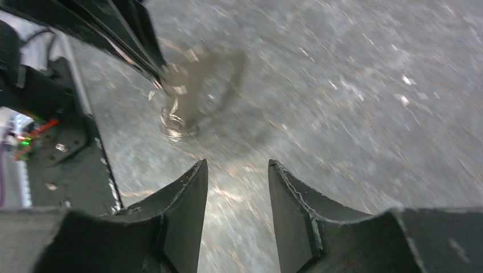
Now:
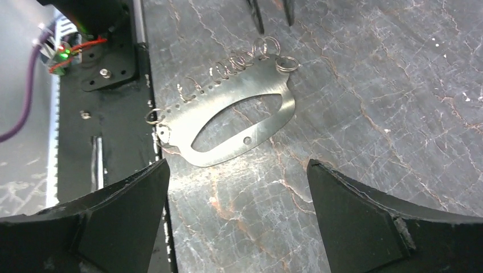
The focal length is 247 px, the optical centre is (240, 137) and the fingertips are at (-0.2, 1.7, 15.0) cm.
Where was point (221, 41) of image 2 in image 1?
[149, 95]
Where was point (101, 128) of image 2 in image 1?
[67, 193]
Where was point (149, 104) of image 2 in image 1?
[103, 161]
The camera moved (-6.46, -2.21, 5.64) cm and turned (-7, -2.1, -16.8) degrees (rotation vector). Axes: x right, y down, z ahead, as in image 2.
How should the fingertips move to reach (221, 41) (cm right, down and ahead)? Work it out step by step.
Same point in image 1: (149, 95)
Lens distortion: small
Without the rotation = (149, 95) rotated by (7, 2.1, 16.8) degrees = (177, 40)
Parallax in x = 177 - 221 = -44 px
Pixels from centre = 177 - 240 = -63 px
Depth = (focal length * move right - pixels from centre * move ahead) / parallax = (247 * (-6.46) - (-63) * 5.64) / (-44) = (-1595.62 - (-355.32)) / (-44) = -1240.3 / (-44) = 28.2 cm
Right of the camera = (x - centre x) * depth / focal length = (221 - 240) * 28.2 / 247 = -2.2 cm
Down from the camera = (y - centre y) * depth / focal length = (41 - 137) * 28.2 / 247 = -11.0 cm
Offset = (right, down, depth) - fingertips = (-2.2, -11.0, 28.2) - (-0.2, 1.7, 15.0) = (-2.0, -12.7, 13.2) cm
Would the fingertips close on that exact spot? no
